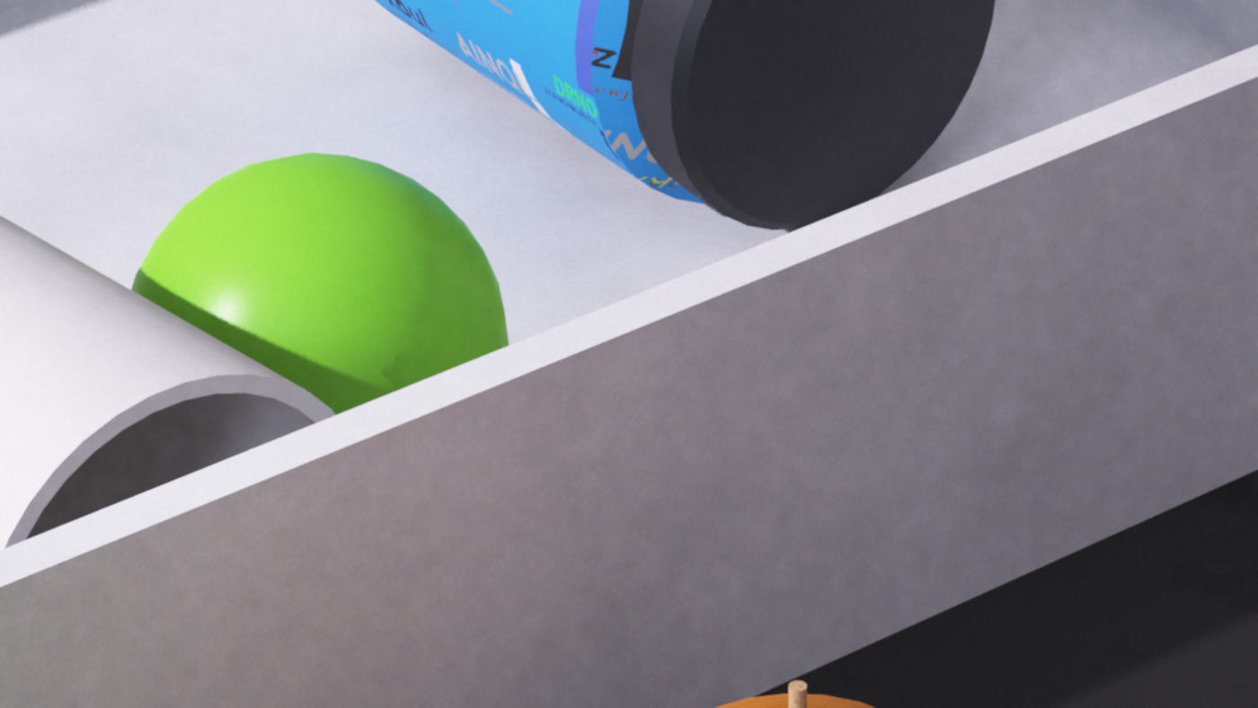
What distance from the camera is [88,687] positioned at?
81.5 cm

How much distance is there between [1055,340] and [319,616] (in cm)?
13.8

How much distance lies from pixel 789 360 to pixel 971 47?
0.493 ft

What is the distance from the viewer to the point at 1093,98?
105.1 centimetres

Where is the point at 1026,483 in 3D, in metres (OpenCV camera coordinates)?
(0.062, 0.020, 0.920)

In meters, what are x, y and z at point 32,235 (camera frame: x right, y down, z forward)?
(-0.091, -0.018, 0.897)

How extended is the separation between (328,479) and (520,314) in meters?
0.168

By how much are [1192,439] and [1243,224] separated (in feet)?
0.125

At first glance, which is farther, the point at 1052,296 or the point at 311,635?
the point at 1052,296

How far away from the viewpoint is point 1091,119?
0.900 m

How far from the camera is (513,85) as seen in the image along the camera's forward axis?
3.340ft

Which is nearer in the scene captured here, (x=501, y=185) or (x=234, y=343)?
(x=234, y=343)

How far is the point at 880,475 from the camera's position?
898 millimetres

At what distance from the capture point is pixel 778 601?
896 mm

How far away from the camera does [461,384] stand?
83.9cm

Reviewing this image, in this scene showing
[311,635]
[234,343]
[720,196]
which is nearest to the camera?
[311,635]

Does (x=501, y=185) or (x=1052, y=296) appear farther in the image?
(x=501, y=185)

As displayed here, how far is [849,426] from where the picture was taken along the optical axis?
88.8 cm

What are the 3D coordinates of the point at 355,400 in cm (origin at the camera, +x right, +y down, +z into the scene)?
(-4.2, 0.7, 89.8)

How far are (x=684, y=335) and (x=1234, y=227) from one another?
11.1cm

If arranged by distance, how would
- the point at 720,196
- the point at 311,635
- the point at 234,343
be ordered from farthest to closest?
the point at 720,196 > the point at 234,343 > the point at 311,635

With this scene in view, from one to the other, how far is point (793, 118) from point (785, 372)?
0.405 feet

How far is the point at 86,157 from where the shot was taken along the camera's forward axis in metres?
1.037
